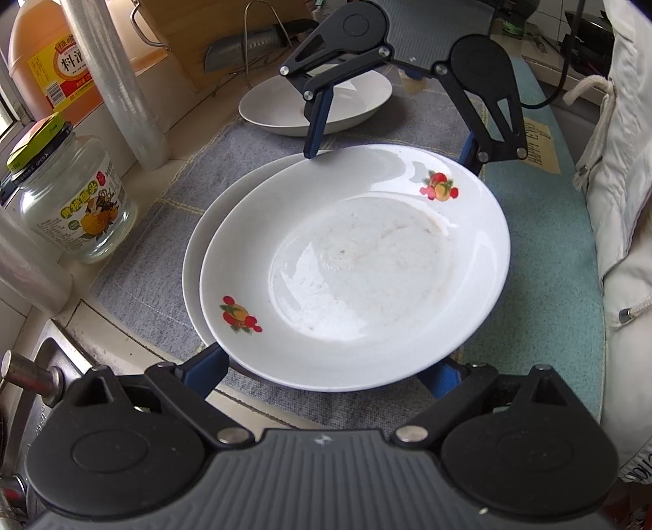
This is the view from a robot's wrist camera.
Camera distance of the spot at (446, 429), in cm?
6.2
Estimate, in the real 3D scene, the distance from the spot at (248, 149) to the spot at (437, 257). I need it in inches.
9.3
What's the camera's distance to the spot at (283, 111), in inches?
13.3
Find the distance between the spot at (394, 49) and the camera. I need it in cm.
15.4
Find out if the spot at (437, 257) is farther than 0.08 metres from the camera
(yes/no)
Yes
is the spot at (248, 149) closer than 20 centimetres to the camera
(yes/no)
No
